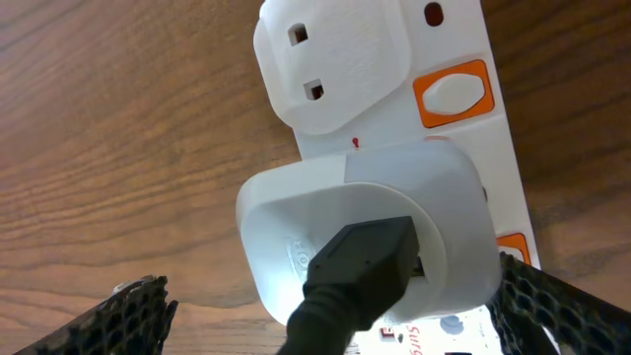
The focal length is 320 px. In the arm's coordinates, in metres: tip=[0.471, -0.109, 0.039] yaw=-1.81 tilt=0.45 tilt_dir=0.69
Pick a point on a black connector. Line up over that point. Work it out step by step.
Black connector: at (360, 266)
Spot straight below the gripper: (311, 293)
Error right in the image ~ 0.022 m
Error up in the image ~ 0.028 m
Image right, in the arm's axes = (cos(yaw), sin(yaw)) = (cos(-1.81), sin(-1.81)) = (-0.237, -0.972)
Image up, in the arm's axes = (-sin(yaw), cos(yaw)) = (0.972, -0.237)
Move = error right * image right + error up * image up = 0.022 * (-0.237, -0.972) + 0.028 * (0.972, -0.237) = (0.022, -0.028) m
Goal = tip + move = (0.471, -0.109) + (0.022, -0.028) = (0.493, -0.137) m
Length of the move = sqrt(0.022**2 + (-0.028)**2) = 0.036 m
Lined up already (within 0.02 m)? 0.036 >= 0.02, so no
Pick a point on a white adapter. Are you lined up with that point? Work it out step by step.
White adapter: at (384, 213)
Spot straight below the gripper: (311, 293)
Error right in the image ~ 0.022 m
Error up in the image ~ 0.030 m
Image right, in the arm's axes = (cos(yaw), sin(yaw)) = (cos(-1.81), sin(-1.81)) = (-0.237, -0.972)
Image up, in the arm's axes = (-sin(yaw), cos(yaw)) = (0.972, -0.237)
Move = error right * image right + error up * image up = 0.022 * (-0.237, -0.972) + 0.030 * (0.972, -0.237) = (0.024, -0.028) m
Goal = tip + move = (0.471, -0.109) + (0.024, -0.028) = (0.495, -0.137) m
Length of the move = sqrt(0.024**2 + (-0.028)**2) = 0.037 m
Lined up (within 0.02 m)? 0.037 >= 0.02, so no
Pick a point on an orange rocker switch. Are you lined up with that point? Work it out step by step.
Orange rocker switch: at (454, 94)
Spot straight below the gripper: (311, 293)
Error right in the image ~ 0.036 m
Error up in the image ~ 0.058 m
Image right, in the arm's axes = (cos(yaw), sin(yaw)) = (cos(-1.81), sin(-1.81)) = (-0.237, -0.972)
Image up, in the arm's axes = (-sin(yaw), cos(yaw)) = (0.972, -0.237)
Move = error right * image right + error up * image up = 0.036 * (-0.237, -0.972) + 0.058 * (0.972, -0.237) = (0.048, -0.049) m
Goal = tip + move = (0.471, -0.109) + (0.048, -0.049) = (0.519, -0.158) m
Length of the move = sqrt(0.048**2 + (-0.049)**2) = 0.069 m
Lined up (within 0.02 m)? 0.069 >= 0.02, so no
